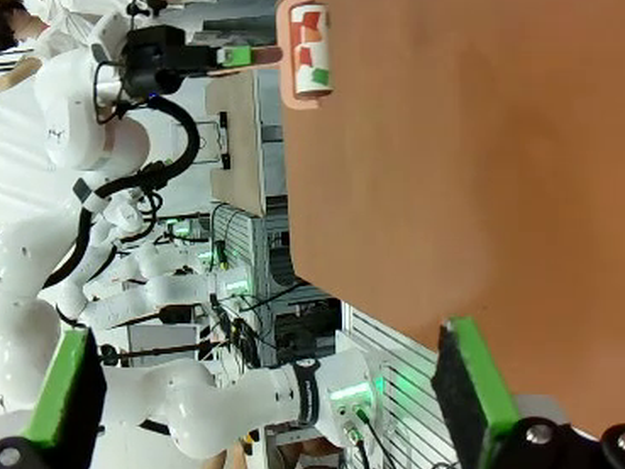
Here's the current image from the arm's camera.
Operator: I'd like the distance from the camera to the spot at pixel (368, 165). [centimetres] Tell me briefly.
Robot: 95.0 cm or so.
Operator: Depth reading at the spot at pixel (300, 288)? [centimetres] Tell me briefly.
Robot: Depth: 235.8 cm.
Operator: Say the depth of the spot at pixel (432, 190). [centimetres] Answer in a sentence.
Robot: The camera is 75.7 cm from the spot at pixel (432, 190).
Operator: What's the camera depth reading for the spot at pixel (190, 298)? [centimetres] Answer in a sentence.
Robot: I'd estimate 262.1 cm.
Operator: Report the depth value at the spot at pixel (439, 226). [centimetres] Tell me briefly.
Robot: 74.9 cm or so.
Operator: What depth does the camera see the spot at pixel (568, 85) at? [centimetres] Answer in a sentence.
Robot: It's 49.6 cm away.
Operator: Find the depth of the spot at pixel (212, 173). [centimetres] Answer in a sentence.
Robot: That's 304.6 cm.
